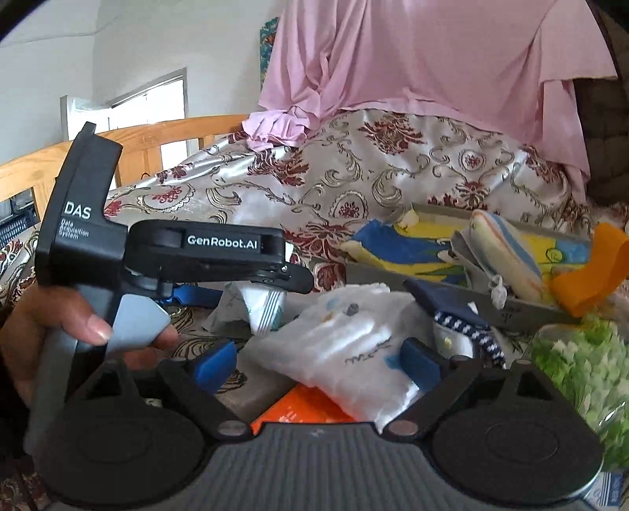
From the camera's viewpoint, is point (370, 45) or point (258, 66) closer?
point (370, 45)

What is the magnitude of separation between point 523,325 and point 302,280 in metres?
0.20

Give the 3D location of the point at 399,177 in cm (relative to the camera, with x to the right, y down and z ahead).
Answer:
(15.2, -17.9, 51.1)

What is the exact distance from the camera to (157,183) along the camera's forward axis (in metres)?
0.41

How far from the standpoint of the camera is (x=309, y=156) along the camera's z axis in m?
0.58

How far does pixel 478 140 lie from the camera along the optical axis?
558mm

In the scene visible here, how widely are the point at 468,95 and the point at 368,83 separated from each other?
350 millimetres

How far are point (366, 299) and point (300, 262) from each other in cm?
13.8

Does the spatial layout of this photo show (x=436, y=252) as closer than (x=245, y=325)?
No

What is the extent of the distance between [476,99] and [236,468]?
1.08 m

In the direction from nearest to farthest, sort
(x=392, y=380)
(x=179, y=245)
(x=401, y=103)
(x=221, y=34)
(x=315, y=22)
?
(x=392, y=380) → (x=179, y=245) → (x=401, y=103) → (x=315, y=22) → (x=221, y=34)

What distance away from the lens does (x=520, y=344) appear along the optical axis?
213 mm

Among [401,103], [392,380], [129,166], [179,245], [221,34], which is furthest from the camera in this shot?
[221,34]

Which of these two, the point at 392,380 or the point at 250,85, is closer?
the point at 392,380

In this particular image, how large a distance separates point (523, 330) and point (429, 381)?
18.9cm

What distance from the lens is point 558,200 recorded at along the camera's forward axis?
0.43 metres

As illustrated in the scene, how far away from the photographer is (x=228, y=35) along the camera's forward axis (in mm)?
1019

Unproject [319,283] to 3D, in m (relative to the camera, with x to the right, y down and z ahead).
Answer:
(0.001, 0.011, 0.309)

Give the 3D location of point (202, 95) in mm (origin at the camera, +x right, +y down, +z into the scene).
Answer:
(-595, -912, 1215)

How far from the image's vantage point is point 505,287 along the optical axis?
0.734 feet

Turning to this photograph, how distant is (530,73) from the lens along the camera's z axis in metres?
0.59

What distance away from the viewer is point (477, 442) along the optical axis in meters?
0.05

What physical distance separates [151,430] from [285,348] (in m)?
0.11
